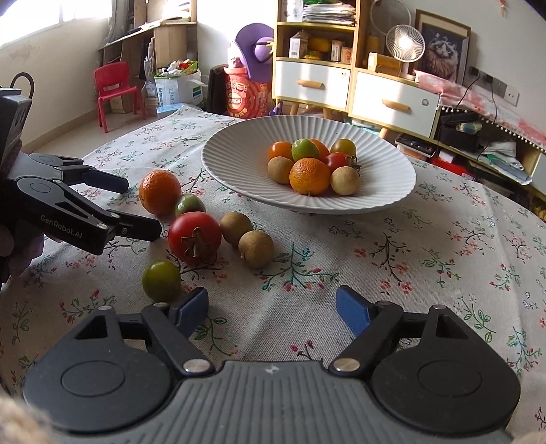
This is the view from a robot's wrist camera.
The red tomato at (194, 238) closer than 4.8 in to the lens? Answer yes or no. no
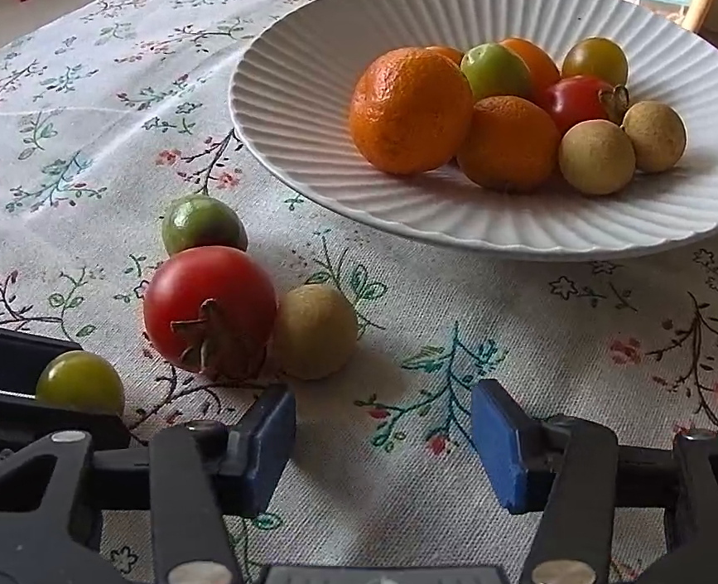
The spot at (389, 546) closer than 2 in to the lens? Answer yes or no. no
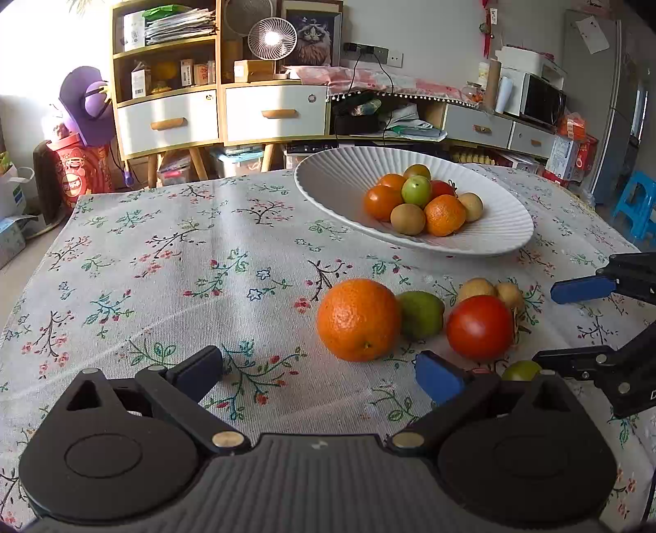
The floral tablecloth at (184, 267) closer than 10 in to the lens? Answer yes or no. yes
